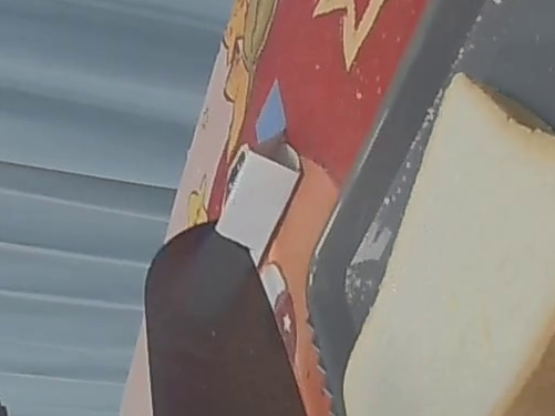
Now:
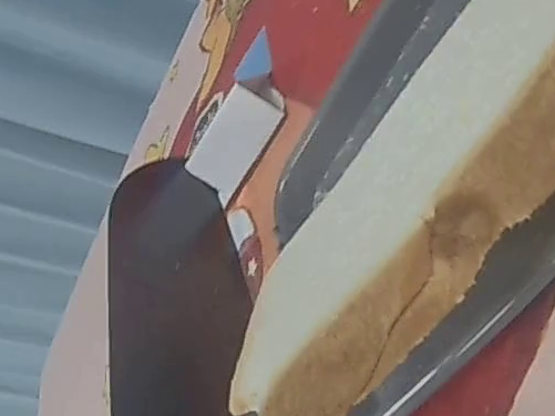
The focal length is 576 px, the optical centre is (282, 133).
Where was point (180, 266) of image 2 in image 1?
[215, 335]
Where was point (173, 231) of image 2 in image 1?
[209, 297]
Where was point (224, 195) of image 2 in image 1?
[255, 253]
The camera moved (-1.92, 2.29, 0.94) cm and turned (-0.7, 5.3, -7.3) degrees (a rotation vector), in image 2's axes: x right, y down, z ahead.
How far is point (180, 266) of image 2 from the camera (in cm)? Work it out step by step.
Same point in image 1: (215, 335)
Lens distortion: too large to triangulate
Depth by eye ≈ 21.9 cm
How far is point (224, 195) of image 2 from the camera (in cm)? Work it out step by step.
Same point in image 1: (255, 253)
Lens distortion: small
Corrected for the turn = (255, 253) rotated by (0.7, -5.3, 7.3) degrees = (187, 239)
Shift in y = 239 - 195 = 44 px
Pixels from centre = 239 - 133 = 106 px
Depth = (focal length × move down - pixels from centre × move ahead) / shift = (576 × 2.29 - 106 × 0.94) / 44 = (1319.04 - 99.64) / 44 = 1219.4 / 44 = 27.7 cm
